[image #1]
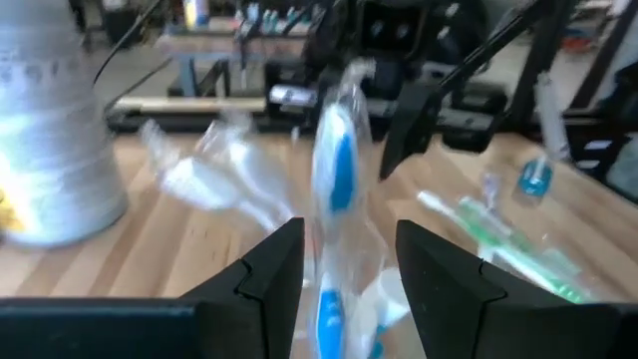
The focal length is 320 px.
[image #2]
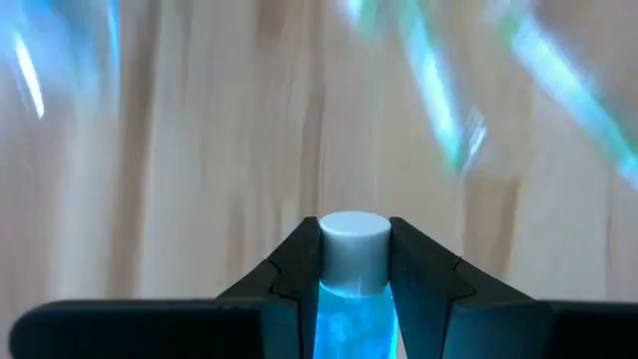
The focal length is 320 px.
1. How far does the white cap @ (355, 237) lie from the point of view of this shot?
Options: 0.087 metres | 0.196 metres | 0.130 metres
0.087 metres
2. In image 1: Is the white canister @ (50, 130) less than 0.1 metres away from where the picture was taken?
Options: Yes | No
No
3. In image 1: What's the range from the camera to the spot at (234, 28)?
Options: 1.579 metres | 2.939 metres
1.579 metres
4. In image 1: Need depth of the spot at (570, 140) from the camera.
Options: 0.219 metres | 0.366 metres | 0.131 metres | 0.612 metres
0.612 metres
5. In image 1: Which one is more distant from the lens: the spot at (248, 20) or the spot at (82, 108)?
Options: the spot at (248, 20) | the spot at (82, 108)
the spot at (248, 20)
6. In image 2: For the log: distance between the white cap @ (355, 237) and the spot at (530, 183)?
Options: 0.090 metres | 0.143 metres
0.143 metres
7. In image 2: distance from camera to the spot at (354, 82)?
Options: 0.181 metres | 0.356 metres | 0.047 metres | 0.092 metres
0.181 metres
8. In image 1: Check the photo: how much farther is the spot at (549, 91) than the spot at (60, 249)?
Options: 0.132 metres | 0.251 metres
0.251 metres
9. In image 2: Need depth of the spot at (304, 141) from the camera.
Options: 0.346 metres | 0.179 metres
0.179 metres
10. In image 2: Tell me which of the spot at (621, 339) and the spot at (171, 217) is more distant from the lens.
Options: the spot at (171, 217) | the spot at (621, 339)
the spot at (171, 217)
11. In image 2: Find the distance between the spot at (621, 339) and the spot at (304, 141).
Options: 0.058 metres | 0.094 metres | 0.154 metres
0.154 metres
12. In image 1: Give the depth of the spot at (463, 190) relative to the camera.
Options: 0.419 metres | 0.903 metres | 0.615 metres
0.419 metres
